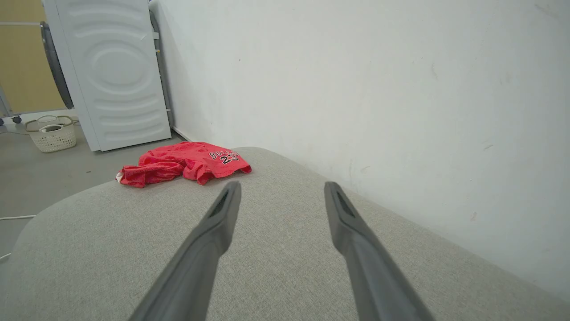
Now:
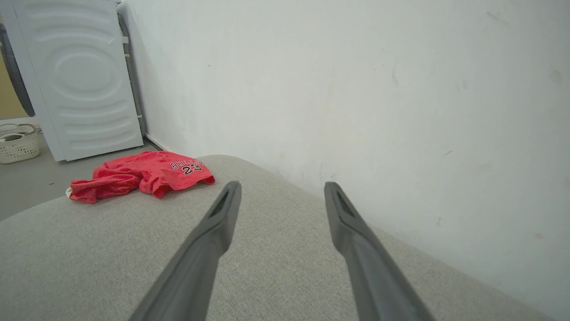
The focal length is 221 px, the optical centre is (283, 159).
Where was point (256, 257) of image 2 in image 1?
[299, 241]
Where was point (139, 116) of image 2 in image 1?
[167, 109]
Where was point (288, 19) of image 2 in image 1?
[323, 13]
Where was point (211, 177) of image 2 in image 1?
[248, 167]
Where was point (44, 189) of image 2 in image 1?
[82, 177]
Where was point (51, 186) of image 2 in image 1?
[88, 174]
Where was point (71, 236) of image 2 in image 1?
[127, 216]
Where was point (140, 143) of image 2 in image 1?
[169, 136]
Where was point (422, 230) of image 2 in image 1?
[456, 225]
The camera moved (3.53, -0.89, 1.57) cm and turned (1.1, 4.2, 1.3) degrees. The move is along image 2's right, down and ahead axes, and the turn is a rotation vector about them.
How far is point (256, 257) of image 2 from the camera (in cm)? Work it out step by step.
Same point in image 1: (299, 241)
Lens distortion: small
With the camera's turn undone = (299, 241) rotated by (-1.1, -4.2, -1.3) degrees = (285, 245)
Shift in x = 285 − 256 = 29 px
Pixels from centre = 285 − 283 = 2 px
Depth = (focal length × move right − pixels from centre × move ahead) / shift = (221 × 3.53 − 2 × 1.57) / 29 = (780.13 − 3.14) / 29 = 776.99 / 29 = 26.8 cm
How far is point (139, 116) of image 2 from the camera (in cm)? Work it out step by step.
Same point in image 1: (167, 109)
Lens distortion: small
With the camera's turn undone = (167, 109) rotated by (-1.1, -4.2, -1.3) degrees = (145, 114)
Shift in x = 145 − 139 = 6 px, too small to triangulate
Depth by eye ≈ 141.0 cm
